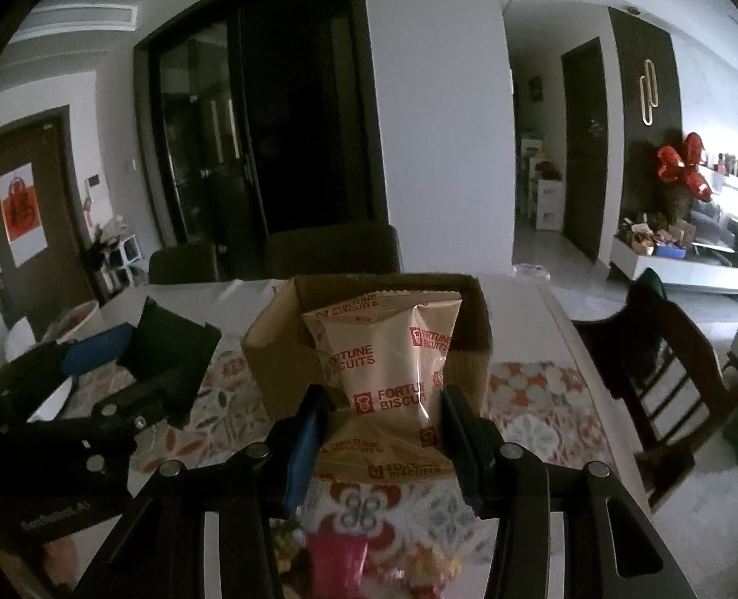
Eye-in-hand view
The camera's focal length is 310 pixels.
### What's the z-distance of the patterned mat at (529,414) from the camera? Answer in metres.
0.327 metres

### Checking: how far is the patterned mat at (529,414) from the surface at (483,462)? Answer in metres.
0.319 metres

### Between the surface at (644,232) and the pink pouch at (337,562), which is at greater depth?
the surface at (644,232)

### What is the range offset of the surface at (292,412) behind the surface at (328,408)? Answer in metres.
0.200 metres

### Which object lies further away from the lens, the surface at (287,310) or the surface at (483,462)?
the surface at (287,310)

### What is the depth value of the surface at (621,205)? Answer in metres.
1.684 metres

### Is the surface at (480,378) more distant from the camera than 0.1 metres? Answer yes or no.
yes

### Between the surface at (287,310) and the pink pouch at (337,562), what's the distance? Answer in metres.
0.288 metres

